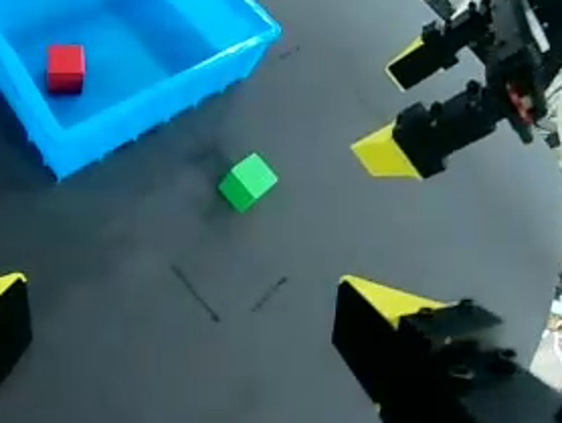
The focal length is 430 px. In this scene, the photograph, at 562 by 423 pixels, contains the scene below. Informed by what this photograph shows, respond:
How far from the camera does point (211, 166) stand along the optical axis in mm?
347

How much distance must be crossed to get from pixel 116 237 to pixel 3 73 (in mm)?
143

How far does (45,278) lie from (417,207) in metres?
0.364

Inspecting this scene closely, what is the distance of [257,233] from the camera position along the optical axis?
0.344 metres

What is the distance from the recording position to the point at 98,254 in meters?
0.275

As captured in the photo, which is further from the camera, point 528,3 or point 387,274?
point 387,274

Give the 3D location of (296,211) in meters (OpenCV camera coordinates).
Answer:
(0.013, 0.000, 0.371)

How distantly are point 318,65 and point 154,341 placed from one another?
34.6cm

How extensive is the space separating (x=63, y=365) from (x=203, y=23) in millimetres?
335

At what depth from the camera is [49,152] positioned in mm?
252

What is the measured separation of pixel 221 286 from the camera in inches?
12.27

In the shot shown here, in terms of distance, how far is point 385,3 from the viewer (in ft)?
2.044

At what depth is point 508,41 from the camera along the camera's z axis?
13.8 centimetres

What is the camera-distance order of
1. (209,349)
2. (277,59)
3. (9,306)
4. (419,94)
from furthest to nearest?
(419,94) → (277,59) → (209,349) → (9,306)

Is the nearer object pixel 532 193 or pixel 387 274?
pixel 387 274

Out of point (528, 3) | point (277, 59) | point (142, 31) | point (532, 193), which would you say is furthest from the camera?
point (532, 193)

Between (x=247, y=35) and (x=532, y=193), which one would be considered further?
(x=532, y=193)

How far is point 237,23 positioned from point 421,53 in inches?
7.46

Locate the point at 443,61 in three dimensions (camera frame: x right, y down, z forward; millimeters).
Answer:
(110, -90, 252)

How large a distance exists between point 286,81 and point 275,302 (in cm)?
22.9

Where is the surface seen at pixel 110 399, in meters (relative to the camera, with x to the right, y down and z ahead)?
(-0.101, 0.127, 0.242)

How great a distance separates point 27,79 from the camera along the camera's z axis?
0.221 metres

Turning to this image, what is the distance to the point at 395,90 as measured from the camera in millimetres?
521
